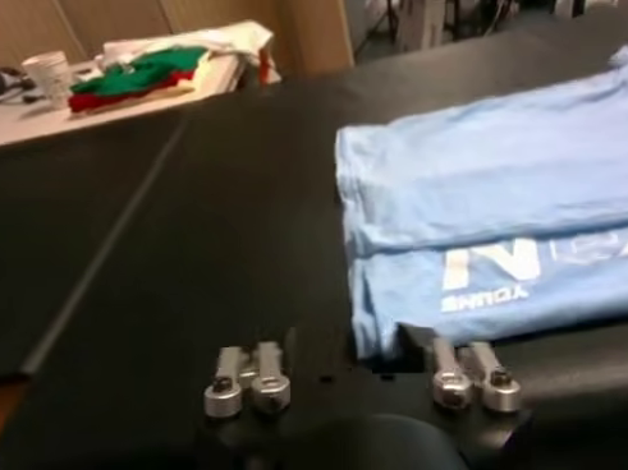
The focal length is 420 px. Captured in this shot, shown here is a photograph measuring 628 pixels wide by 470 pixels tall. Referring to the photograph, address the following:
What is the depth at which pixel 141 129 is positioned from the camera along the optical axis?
65.3 centimetres

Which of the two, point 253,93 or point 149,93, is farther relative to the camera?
point 149,93

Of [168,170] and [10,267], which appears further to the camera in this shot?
[168,170]

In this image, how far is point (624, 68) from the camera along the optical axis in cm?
41.8

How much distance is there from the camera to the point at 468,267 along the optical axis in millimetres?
260

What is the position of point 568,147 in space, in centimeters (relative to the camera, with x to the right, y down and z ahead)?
(21.1, -7.2, 33.7)

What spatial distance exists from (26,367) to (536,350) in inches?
13.98

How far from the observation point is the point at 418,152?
0.38 meters

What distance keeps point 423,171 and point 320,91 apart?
12.23 inches

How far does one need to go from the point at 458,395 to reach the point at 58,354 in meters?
0.30

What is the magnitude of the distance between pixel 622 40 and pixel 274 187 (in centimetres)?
48.1

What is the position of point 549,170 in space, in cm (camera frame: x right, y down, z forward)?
(18.2, -5.0, 31.5)

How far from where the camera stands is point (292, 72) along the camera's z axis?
1.99 m

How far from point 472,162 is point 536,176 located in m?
0.05

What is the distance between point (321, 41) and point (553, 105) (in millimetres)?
1436

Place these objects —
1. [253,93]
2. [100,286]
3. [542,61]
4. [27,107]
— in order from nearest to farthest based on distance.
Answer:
[100,286]
[542,61]
[253,93]
[27,107]

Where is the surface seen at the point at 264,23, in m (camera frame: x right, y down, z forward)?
(-0.215, -0.916, 1.824)

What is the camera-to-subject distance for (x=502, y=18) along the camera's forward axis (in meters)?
3.25

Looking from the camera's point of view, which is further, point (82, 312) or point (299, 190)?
point (299, 190)

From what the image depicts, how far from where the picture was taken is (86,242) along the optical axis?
0.44 meters

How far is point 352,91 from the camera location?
1.904 feet

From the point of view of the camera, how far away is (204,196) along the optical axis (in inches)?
17.82

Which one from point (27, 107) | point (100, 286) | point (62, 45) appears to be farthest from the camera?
point (62, 45)
